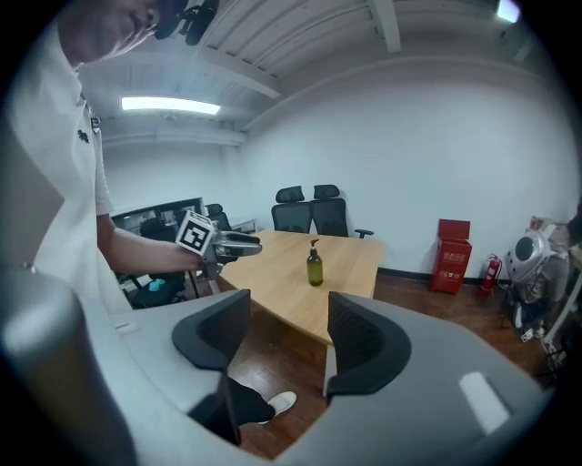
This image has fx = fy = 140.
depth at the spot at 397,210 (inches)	49.0
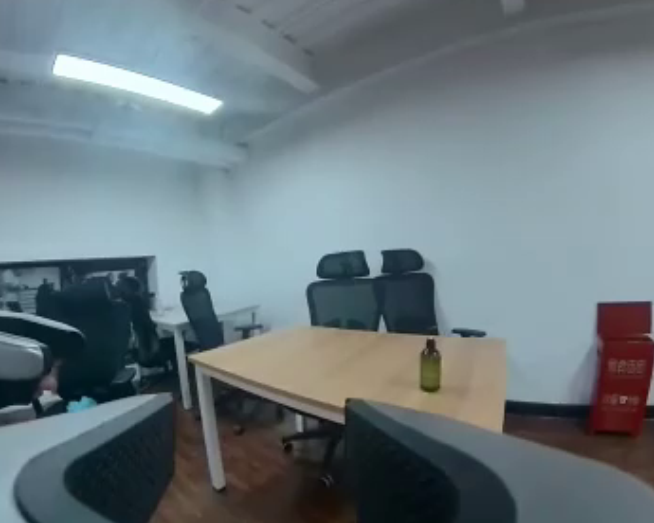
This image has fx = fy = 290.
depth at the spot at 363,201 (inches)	84.2
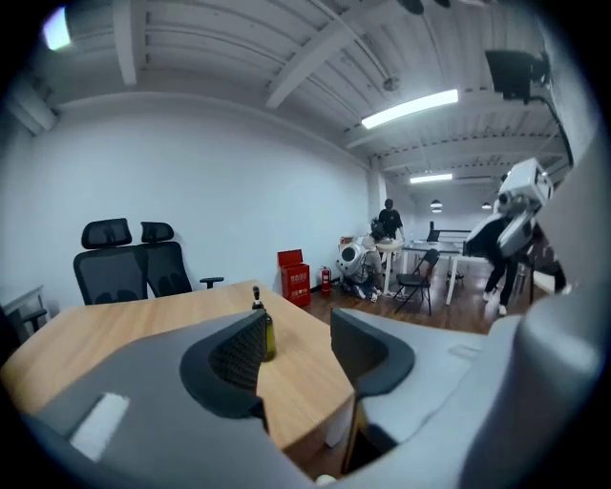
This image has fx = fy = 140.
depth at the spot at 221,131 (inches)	44.9
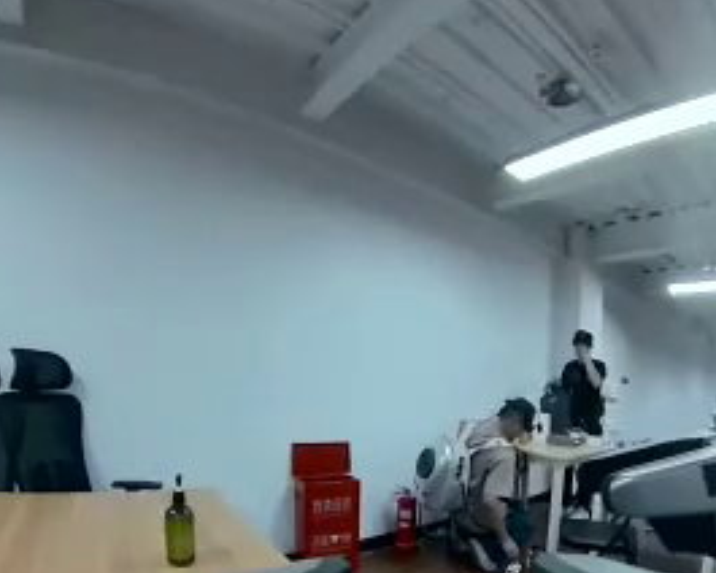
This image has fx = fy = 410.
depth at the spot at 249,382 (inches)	79.0
